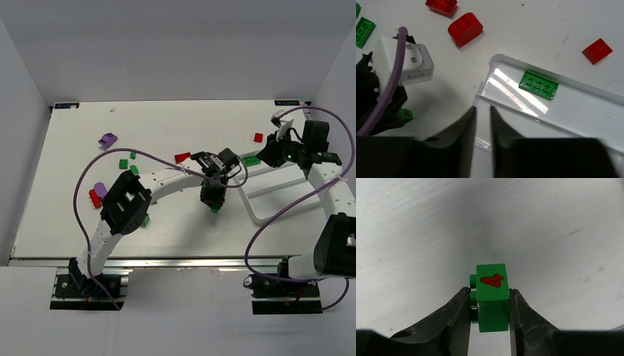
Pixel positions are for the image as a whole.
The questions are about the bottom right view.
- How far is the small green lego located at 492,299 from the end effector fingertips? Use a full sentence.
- The gap from the gripper tips to the small green lego located at 492,299 is around 2.2 centimeters.
